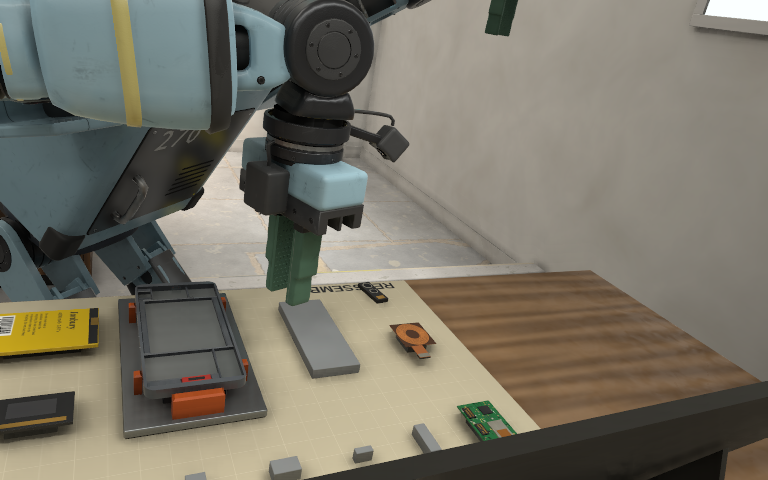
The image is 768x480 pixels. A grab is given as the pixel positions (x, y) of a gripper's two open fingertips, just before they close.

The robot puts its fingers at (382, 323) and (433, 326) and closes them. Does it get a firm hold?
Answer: No

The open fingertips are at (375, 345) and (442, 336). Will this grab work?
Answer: Yes

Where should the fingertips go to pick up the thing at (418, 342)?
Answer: [[390, 350], [439, 344]]

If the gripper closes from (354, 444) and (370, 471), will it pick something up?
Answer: Yes

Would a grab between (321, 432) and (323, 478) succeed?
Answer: No

